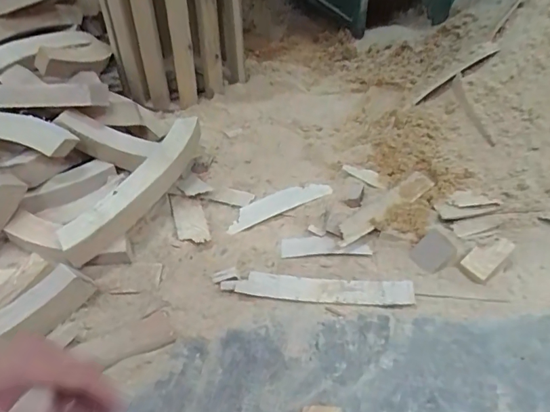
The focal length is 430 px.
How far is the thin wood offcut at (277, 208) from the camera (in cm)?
76.4
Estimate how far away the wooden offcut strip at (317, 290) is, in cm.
64.1
